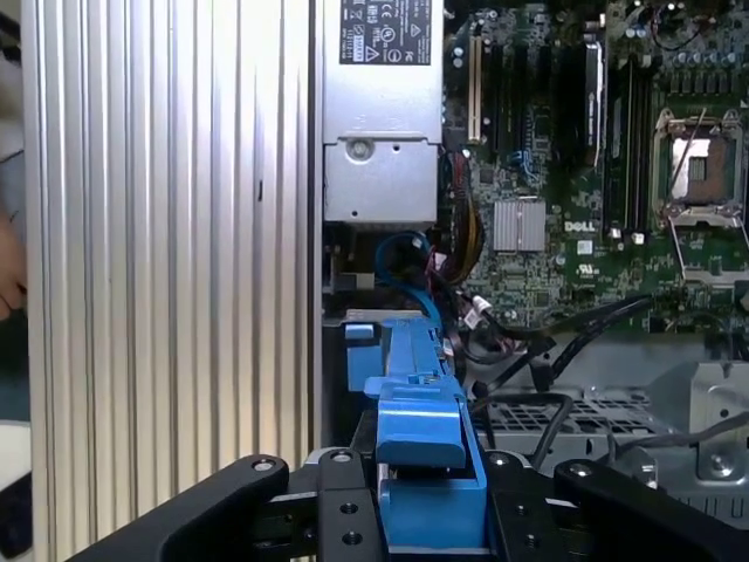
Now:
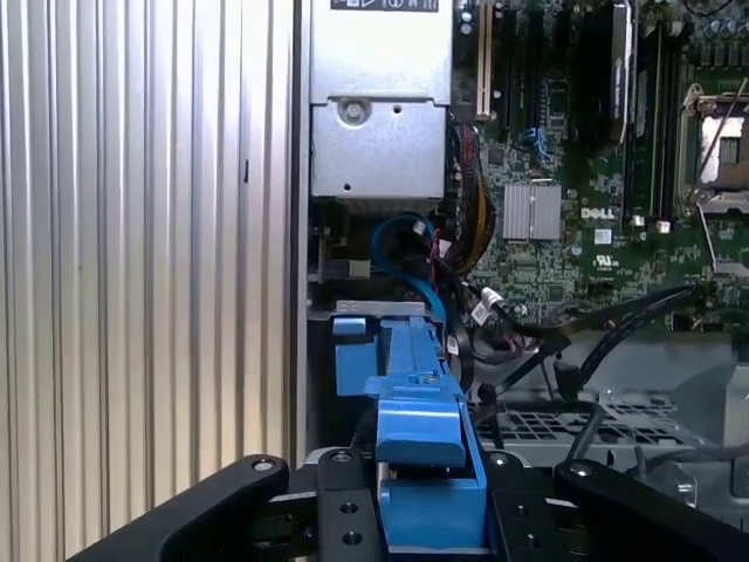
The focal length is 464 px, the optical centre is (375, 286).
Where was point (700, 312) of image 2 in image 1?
[674, 315]
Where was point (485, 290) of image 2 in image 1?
[475, 298]
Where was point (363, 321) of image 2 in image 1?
[371, 327]
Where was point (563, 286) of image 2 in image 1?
[549, 292]
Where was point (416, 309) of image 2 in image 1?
[414, 316]
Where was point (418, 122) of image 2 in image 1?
[414, 158]
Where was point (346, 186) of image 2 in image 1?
[354, 213]
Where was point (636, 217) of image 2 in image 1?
[613, 229]
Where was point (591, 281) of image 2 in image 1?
[574, 288]
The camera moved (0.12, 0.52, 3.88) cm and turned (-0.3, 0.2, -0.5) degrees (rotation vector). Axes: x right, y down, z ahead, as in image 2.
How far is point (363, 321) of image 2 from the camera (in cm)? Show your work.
Match in image 1: (371, 327)
Lens distortion: small
With the camera's turn undone = (371, 327) rotated by (0.3, -0.2, 0.5) degrees = (369, 325)
Disparity in x = 369 - 363 = 6 px, too small to triangulate
Depth by eye: about 23.0 cm
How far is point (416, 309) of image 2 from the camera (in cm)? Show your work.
Match in image 1: (414, 316)
Lens distortion: small
With the camera's turn undone = (414, 316) rotated by (0.3, -0.2, 0.5) degrees = (412, 314)
Disparity in y = 314 - 309 = 5 px, too small to triangulate
Depth by eye: about 23.5 cm
